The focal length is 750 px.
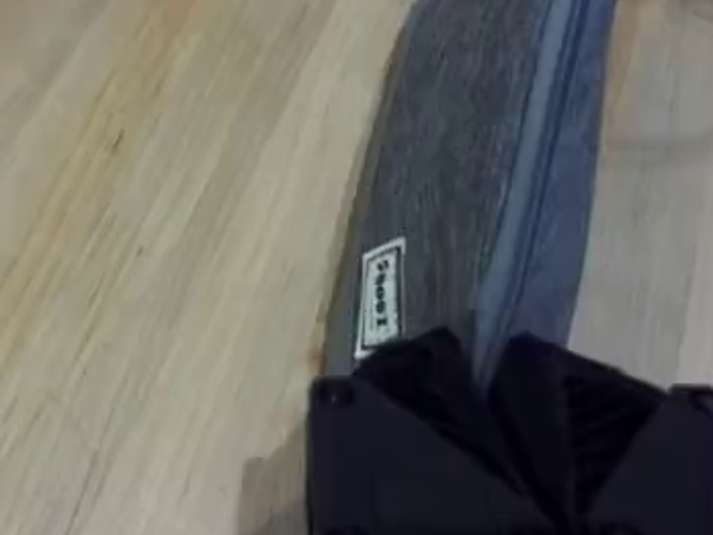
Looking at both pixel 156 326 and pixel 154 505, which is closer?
pixel 154 505

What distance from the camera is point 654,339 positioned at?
30.3 cm

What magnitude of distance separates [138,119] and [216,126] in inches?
1.24

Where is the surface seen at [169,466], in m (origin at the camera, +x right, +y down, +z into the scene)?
(-0.063, 0.067, 0.245)

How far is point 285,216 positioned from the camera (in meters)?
0.294

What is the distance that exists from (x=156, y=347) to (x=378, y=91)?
0.487ft

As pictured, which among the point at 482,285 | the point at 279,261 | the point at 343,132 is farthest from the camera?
the point at 343,132

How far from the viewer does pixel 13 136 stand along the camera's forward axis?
28.6cm

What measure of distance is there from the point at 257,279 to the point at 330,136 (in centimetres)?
7.3

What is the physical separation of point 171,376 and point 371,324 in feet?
0.280

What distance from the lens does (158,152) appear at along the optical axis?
0.968ft

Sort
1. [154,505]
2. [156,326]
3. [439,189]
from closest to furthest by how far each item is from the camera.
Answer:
[439,189] → [154,505] → [156,326]

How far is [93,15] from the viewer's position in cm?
31.7

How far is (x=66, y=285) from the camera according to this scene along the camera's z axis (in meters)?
0.264

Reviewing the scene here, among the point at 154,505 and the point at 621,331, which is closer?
the point at 154,505

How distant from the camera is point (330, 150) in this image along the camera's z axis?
1.021ft

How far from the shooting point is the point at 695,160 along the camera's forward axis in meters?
0.346

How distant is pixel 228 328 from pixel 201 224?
44mm

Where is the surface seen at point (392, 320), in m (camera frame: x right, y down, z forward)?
(0.010, 0.015, 0.209)

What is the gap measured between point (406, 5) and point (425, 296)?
0.198 metres

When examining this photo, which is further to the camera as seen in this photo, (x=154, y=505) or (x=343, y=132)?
(x=343, y=132)

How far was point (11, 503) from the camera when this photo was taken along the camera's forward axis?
0.755 feet

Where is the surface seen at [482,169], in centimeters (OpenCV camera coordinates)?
(3.3, -2.6, 20.1)
